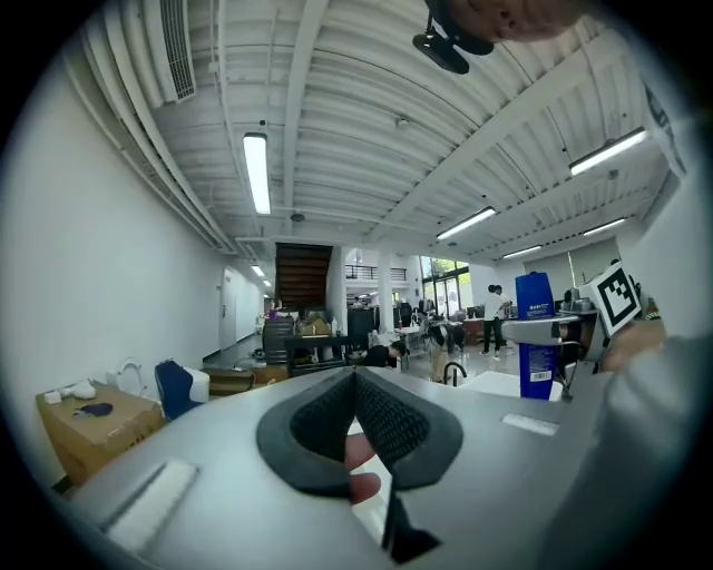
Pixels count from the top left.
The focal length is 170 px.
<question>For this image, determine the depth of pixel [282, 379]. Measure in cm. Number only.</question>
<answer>256.6</answer>
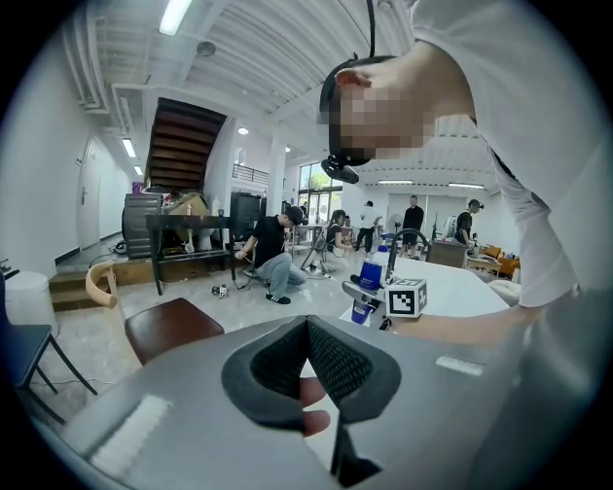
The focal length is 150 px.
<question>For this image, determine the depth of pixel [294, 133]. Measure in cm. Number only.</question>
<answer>276.0</answer>
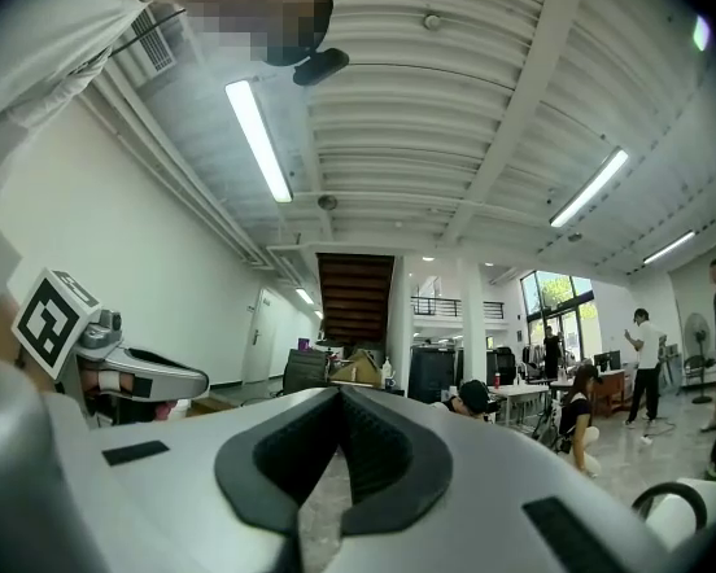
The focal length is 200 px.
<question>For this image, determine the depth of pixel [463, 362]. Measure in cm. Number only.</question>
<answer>239.8</answer>
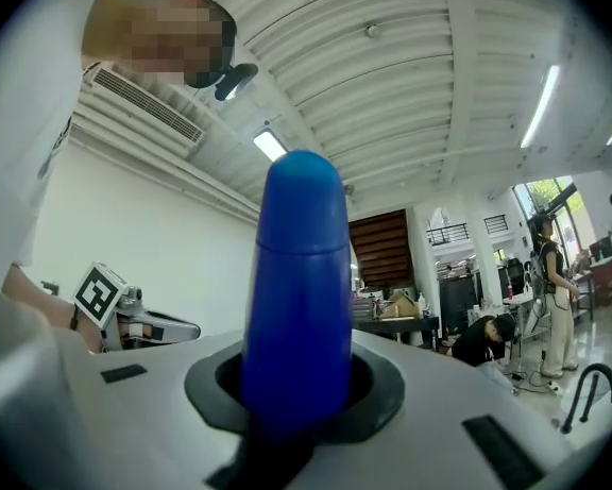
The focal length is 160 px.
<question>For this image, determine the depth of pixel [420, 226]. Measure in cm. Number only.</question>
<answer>243.8</answer>
